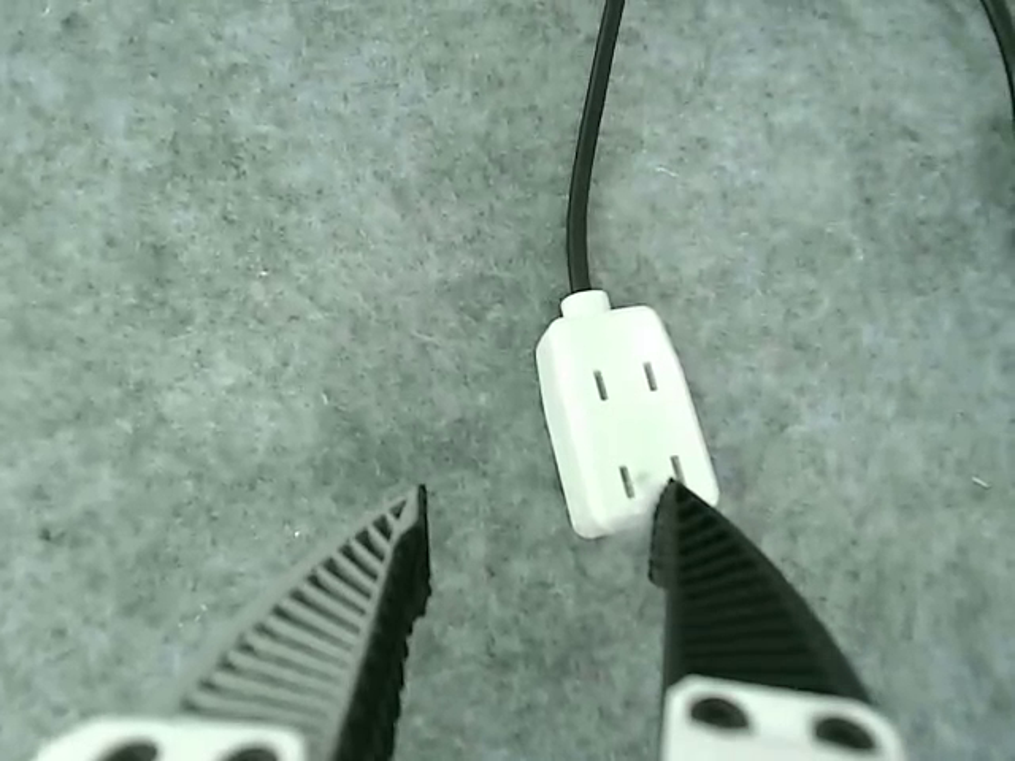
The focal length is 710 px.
> need width of the outlet socket
I need it in mm. Return JSON.
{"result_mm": 33}
> How long is the outlet socket at its longest point? I need it in mm. Return JSON.
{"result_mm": 55}
